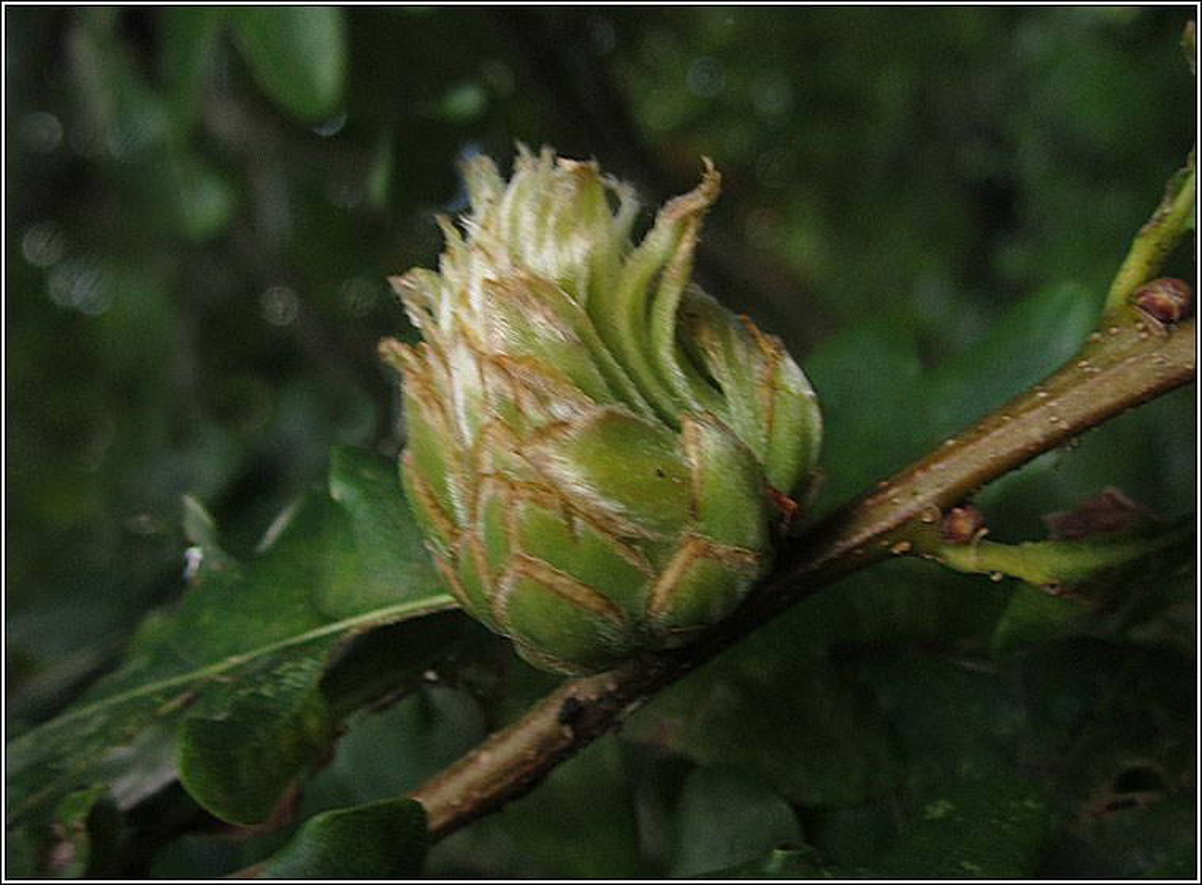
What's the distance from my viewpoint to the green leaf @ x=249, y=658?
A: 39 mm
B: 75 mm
B

